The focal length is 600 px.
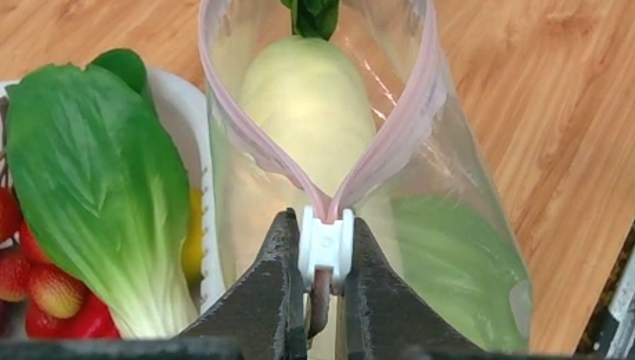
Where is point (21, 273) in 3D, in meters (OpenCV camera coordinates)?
(-0.197, 0.062, 0.403)

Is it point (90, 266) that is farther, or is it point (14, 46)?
point (14, 46)

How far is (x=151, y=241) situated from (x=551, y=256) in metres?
0.276

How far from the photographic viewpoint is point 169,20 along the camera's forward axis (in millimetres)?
584

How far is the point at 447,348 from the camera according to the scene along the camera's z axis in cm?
7.2

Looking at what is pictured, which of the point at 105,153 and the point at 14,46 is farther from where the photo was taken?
the point at 14,46

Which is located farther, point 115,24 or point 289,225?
point 115,24

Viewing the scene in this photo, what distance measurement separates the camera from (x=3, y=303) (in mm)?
422

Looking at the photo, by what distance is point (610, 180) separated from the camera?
44.8cm

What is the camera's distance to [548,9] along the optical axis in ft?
1.738

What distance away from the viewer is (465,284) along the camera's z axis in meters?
0.239

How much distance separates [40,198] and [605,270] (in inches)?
14.59

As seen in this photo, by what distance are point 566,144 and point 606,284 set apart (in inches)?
4.43

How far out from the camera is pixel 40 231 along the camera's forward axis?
13.81 inches

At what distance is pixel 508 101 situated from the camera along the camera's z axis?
49.1 cm

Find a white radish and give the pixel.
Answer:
[309,104]

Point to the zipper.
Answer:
(411, 118)

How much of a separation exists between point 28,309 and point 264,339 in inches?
15.48

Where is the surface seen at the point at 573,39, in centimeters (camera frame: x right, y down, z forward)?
(22.4, -12.3, 51.1)

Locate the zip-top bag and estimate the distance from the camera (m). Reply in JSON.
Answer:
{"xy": [465, 255], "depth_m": 0.240}
